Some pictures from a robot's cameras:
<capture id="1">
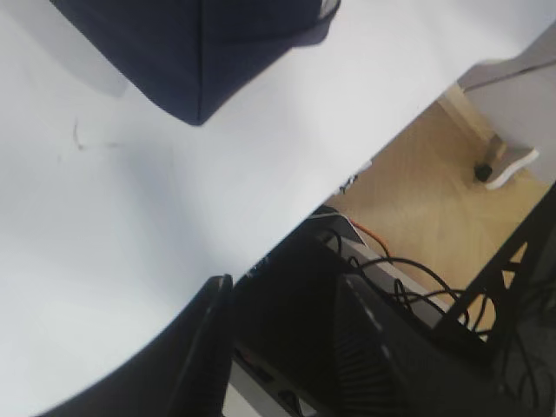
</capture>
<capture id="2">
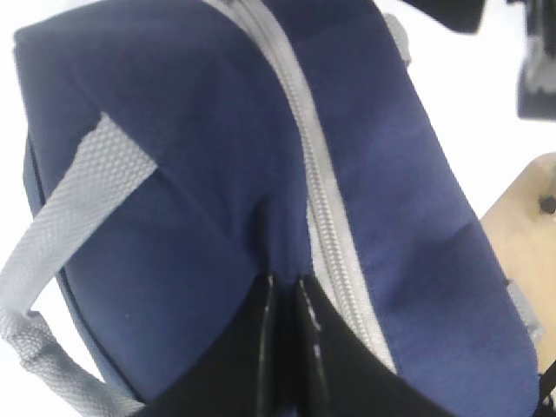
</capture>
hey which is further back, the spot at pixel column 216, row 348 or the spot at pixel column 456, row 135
the spot at pixel column 456, row 135
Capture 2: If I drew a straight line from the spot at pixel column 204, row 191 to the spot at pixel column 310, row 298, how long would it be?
4.6 centimeters
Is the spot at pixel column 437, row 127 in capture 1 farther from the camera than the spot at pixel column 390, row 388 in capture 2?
yep
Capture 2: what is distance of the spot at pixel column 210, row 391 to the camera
6.7 centimeters
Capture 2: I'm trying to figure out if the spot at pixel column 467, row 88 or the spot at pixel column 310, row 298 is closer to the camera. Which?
the spot at pixel column 310, row 298
